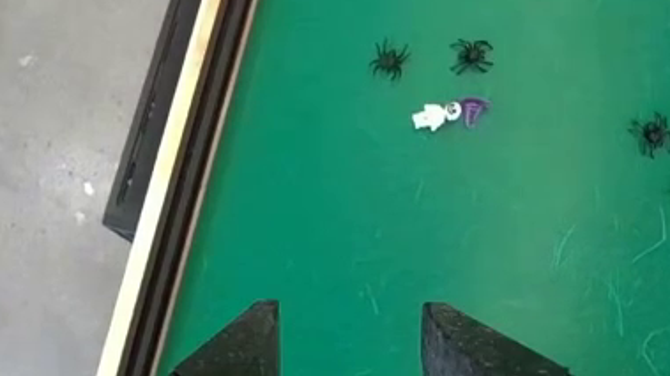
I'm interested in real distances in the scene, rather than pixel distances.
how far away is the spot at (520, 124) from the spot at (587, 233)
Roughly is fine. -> Approximately 9 centimeters
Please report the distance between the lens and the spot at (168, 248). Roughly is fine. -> Approximately 44 centimeters
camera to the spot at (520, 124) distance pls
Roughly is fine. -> Approximately 44 centimeters
